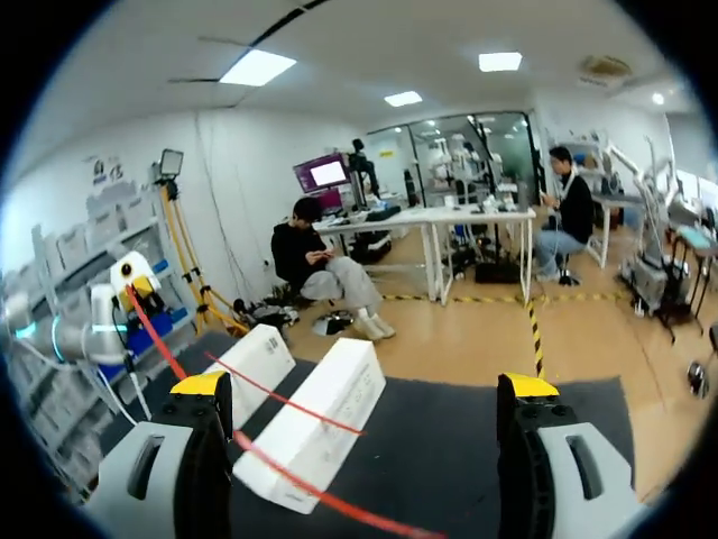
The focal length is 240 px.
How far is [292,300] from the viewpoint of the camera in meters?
2.689

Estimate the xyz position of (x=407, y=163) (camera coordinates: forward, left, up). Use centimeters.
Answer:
(537.8, -106.5, 277.2)

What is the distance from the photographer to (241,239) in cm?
254.6

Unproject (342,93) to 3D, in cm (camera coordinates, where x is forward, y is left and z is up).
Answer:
(305.6, 36.8, 297.9)

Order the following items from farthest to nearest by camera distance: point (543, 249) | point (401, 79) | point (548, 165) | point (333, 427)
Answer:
point (548, 165)
point (401, 79)
point (543, 249)
point (333, 427)

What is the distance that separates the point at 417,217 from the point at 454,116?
14.962ft

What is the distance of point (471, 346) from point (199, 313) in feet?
6.685

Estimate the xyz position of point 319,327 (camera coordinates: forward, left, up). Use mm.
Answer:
(2085, 416, -476)

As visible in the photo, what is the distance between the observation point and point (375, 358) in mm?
363

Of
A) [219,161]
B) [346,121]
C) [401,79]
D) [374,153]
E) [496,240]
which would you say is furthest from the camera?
[374,153]

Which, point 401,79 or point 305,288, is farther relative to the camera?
point 401,79

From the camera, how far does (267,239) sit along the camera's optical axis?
290.6 centimetres

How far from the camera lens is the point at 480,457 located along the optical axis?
0.722ft

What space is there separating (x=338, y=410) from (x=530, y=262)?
165.8 cm

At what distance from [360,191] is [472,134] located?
1837 millimetres

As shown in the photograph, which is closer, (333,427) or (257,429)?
(333,427)

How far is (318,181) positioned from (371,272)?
1.255 m

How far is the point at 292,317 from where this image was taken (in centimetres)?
218.8

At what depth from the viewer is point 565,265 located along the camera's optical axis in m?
1.674

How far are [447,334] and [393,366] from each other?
0.460m

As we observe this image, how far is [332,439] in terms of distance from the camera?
0.836 ft

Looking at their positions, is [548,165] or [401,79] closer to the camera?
[401,79]

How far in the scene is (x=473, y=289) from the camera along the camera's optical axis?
2.005 metres
